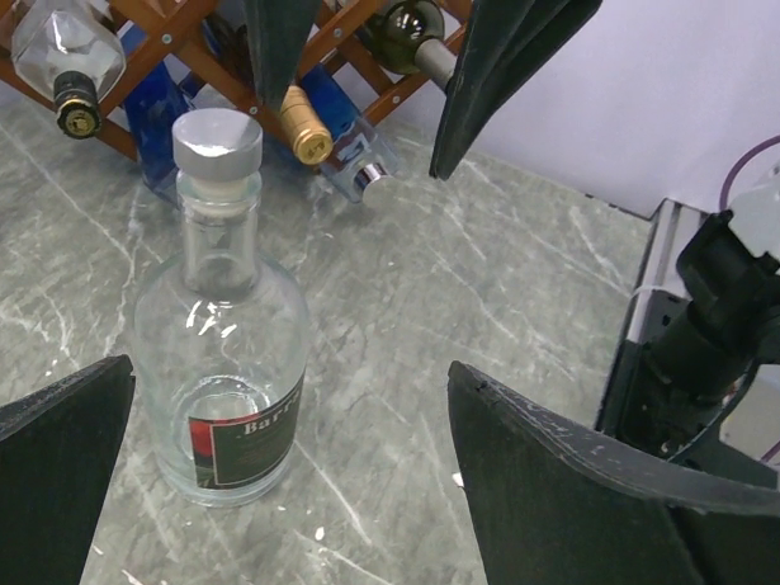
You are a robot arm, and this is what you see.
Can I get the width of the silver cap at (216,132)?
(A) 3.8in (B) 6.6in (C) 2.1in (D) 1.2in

(D)

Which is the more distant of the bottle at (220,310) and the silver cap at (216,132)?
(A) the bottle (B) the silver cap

(A)

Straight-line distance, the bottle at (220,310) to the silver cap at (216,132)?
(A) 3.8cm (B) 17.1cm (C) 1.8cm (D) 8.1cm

(D)

